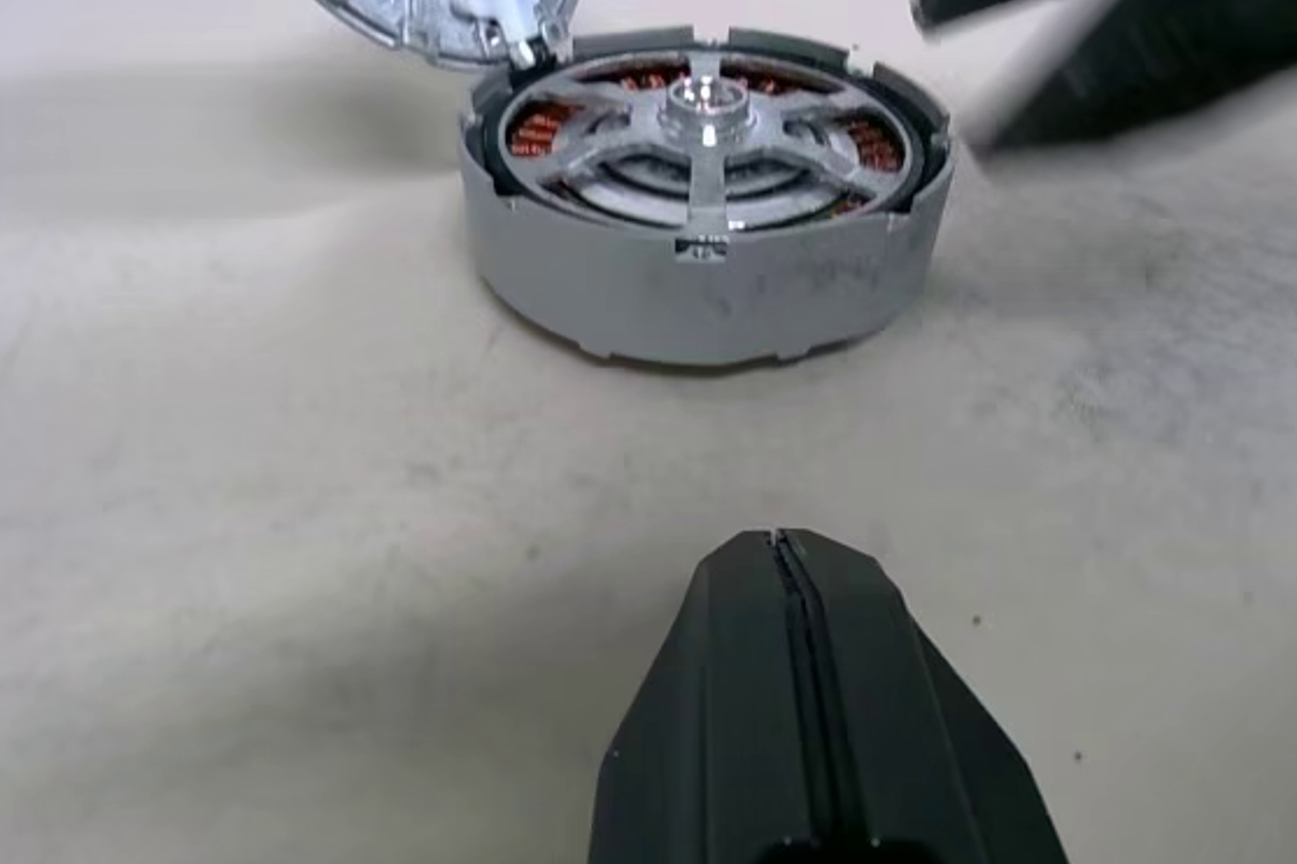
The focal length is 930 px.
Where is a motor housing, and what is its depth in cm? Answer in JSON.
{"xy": [699, 273], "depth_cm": 14.9}
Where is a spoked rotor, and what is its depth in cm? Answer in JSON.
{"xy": [704, 126], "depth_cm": 18.0}
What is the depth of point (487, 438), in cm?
15.4
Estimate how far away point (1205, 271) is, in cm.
19.6
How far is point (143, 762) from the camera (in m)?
0.110
